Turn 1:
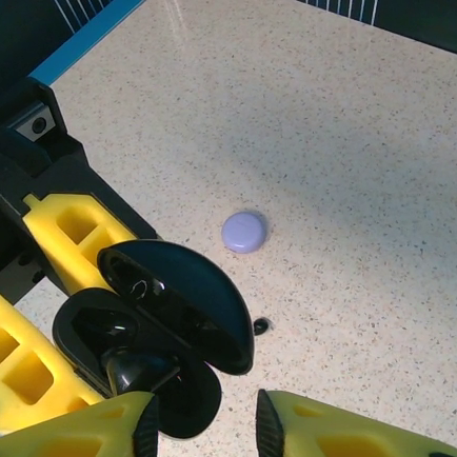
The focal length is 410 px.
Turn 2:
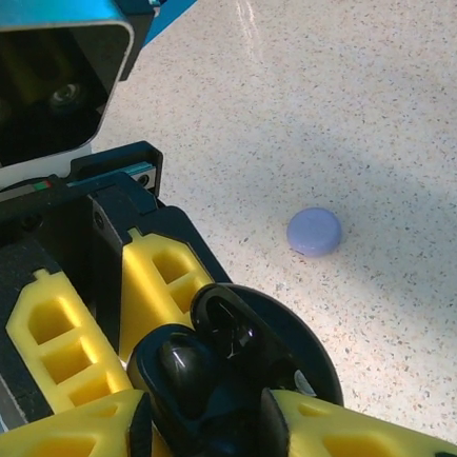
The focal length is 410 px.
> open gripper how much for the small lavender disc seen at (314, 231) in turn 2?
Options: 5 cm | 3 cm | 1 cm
5 cm
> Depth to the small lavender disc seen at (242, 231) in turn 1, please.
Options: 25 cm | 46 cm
46 cm
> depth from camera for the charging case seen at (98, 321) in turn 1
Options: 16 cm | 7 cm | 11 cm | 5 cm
11 cm
